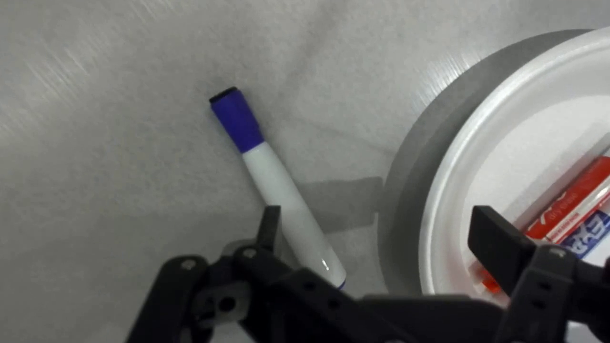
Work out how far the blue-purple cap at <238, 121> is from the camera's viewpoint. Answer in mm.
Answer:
177
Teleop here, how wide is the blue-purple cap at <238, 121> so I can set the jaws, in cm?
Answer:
1.6
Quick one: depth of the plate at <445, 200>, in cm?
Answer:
18.9
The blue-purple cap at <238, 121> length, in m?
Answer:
0.032
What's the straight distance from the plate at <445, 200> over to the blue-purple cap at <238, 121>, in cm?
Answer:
11.8
